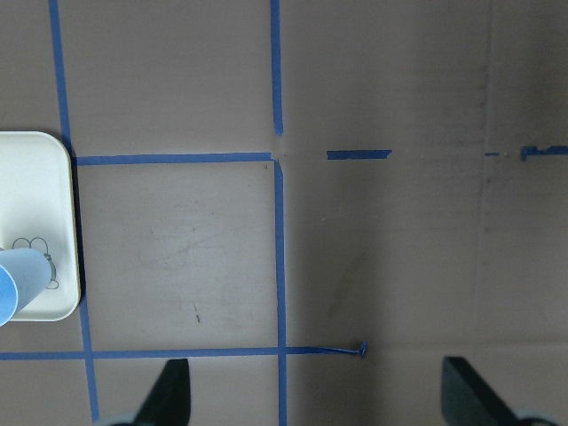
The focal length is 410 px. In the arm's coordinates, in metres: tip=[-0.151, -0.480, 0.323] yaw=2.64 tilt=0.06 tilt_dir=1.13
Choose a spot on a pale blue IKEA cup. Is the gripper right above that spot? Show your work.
Pale blue IKEA cup: at (24, 268)
Spot straight below the gripper: (295, 218)
Error right in the image ≈ -0.289 m
Error up in the image ≈ -0.040 m
Image right, in the arm's axes = (cos(yaw), sin(yaw)) = (cos(2.64), sin(2.64)) = (-0.877, 0.481)
Image up, in the arm's axes = (-sin(yaw), cos(yaw)) = (-0.481, -0.877)
Move = error right * image right + error up * image up = -0.289 * (-0.877, 0.481) + (-0.040) * (-0.481, -0.877) = (0.273, -0.104) m
New position = tip + move = (-0.151, -0.480) + (0.273, -0.104) = (0.122, -0.584) m
Distance to move = sqrt(0.273^2 + (-0.104)^2) = 0.292 m
Lined up (within 0.02 m)? 0.292 >= 0.02, so no
